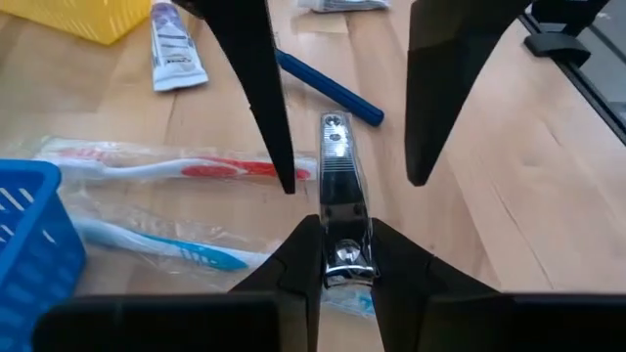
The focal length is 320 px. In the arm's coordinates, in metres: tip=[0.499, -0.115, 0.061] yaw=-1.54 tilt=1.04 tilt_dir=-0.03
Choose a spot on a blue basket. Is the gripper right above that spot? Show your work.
Blue basket: at (42, 249)
Where the gripper would land: (344, 233)
Error right in the image ≈ -0.104 m
Error up in the image ≈ -0.005 m
Image right, in the arm's axes = (cos(yaw), sin(yaw)) = (cos(-1.54), sin(-1.54)) = (0.031, -1.000)
Image up, in the arm's axes = (-sin(yaw), cos(yaw)) = (1.000, 0.031)
Move = error right · image right + error up · image up = -0.104 · (0.031, -1.000) + (-0.005) · (1.000, 0.031) = (-0.008, 0.104) m
New position = tip + move = (0.499, -0.115) + (-0.008, 0.104) = (0.491, -0.011) m
Distance to move = √((-0.008)² + 0.104²) = 0.104 m
Lined up (within 0.02 m)? 0.104 ≥ 0.02, so no
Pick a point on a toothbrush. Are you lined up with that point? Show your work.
Toothbrush: at (90, 169)
Where the gripper would land: (344, 233)
Error right in the image ≈ -0.134 m
Error up in the image ≈ 0.063 m
Image right, in the arm's axes = (cos(yaw), sin(yaw)) = (cos(-1.54), sin(-1.54)) = (0.031, -1.000)
Image up, in the arm's axes = (-sin(yaw), cos(yaw)) = (1.000, 0.031)
Move = error right · image right + error up · image up = -0.134 · (0.031, -1.000) + 0.063 · (1.000, 0.031) = (0.059, 0.136) m
New position = tip + move = (0.499, -0.115) + (0.059, 0.136) = (0.558, 0.021) m
Distance to move = √(0.059² + 0.136²) = 0.148 m
Lined up (within 0.02 m)? 0.148 ≥ 0.02, so no
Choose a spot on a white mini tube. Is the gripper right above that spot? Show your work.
White mini tube: at (179, 72)
Where the gripper would land: (344, 233)
Error right in the image ≈ -0.104 m
Error up in the image ≈ 0.145 m
Image right, in the arm's axes = (cos(yaw), sin(yaw)) = (cos(-1.54), sin(-1.54)) = (0.031, -1.000)
Image up, in the arm's axes = (-sin(yaw), cos(yaw)) = (1.000, 0.031)
Move = error right · image right + error up · image up = -0.104 · (0.031, -1.000) + 0.145 · (1.000, 0.031) = (0.142, 0.108) m
New position = tip + move = (0.499, -0.115) + (0.142, 0.108) = (0.641, -0.007) m
Distance to move = √(0.142² + 0.108²) = 0.178 m
Lined up (within 0.02 m)? 0.178 ≥ 0.02, so no
